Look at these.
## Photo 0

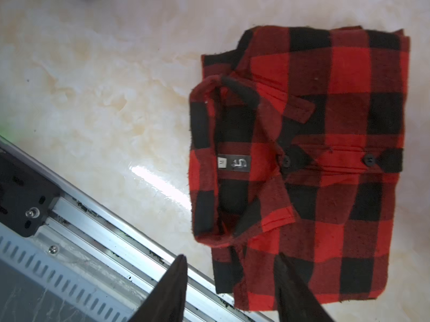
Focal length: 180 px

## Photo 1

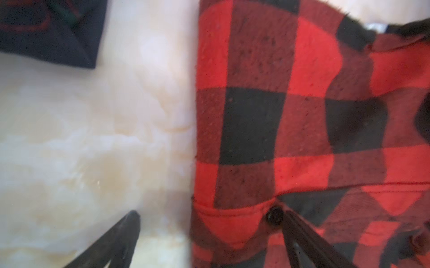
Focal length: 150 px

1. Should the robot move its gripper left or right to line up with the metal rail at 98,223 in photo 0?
left
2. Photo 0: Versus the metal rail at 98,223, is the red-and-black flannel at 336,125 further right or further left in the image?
right
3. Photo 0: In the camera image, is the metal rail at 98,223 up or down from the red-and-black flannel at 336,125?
down
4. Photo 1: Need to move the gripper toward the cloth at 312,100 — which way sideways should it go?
right
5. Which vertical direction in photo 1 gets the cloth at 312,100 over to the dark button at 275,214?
down
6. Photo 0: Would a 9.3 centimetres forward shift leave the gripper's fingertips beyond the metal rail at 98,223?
No
